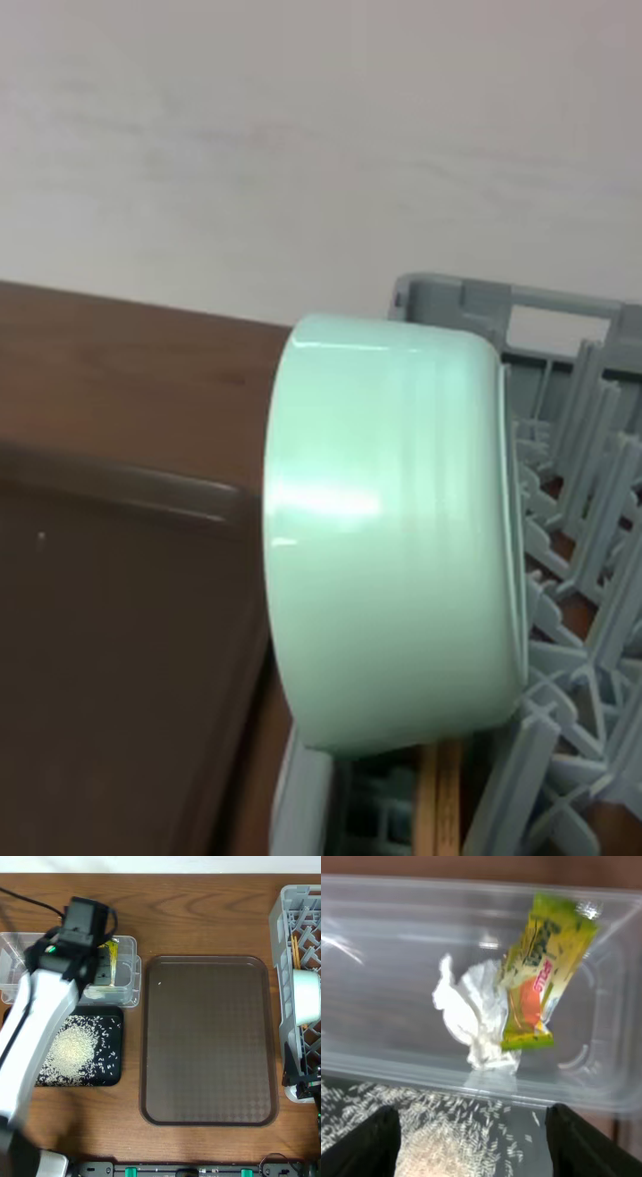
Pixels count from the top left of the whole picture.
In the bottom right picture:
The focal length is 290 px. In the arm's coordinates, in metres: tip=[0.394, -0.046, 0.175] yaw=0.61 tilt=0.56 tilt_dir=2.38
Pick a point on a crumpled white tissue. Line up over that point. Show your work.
Crumpled white tissue: pixel (473, 1021)
Spot straight below the gripper: (490, 1072)
Offset right in the image ~ -0.013 m
Offset up in the image ~ 0.042 m
Image right, in the arm's axes = (cos(yaw), sin(yaw)) = (cos(0.61), sin(0.61)) = (0.820, 0.573)
Image up, in the arm's axes = (-sin(yaw), cos(yaw)) = (-0.573, 0.820)
Move = offset right * image right + offset up * image up = -0.013 * (0.820, 0.573) + 0.042 * (-0.573, 0.820) = (-0.035, 0.027) m
New position = tip + move = (0.394, -0.046) + (-0.035, 0.027) = (0.359, -0.019) m
Length of the move = sqrt((-0.035)**2 + 0.027**2) = 0.044 m
Lined up to begin with (within 0.02 m)? 0.044 >= 0.02, so no
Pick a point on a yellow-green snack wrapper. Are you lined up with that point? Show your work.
Yellow-green snack wrapper: pixel (545, 972)
Spot straight below the gripper: (490, 1072)
Offset right in the image ~ 0.043 m
Offset up in the image ~ 0.079 m
Image right, in the arm's axes = (cos(yaw), sin(yaw)) = (cos(0.61), sin(0.61)) = (0.820, 0.573)
Image up, in the arm's axes = (-sin(yaw), cos(yaw)) = (-0.573, 0.820)
Move = offset right * image right + offset up * image up = 0.043 * (0.820, 0.573) + 0.079 * (-0.573, 0.820) = (-0.010, 0.089) m
New position = tip + move = (0.394, -0.046) + (-0.010, 0.089) = (0.384, 0.043) m
Length of the move = sqrt((-0.010)**2 + 0.089**2) = 0.090 m
Lined up (within 0.02 m)? 0.090 >= 0.02, so no
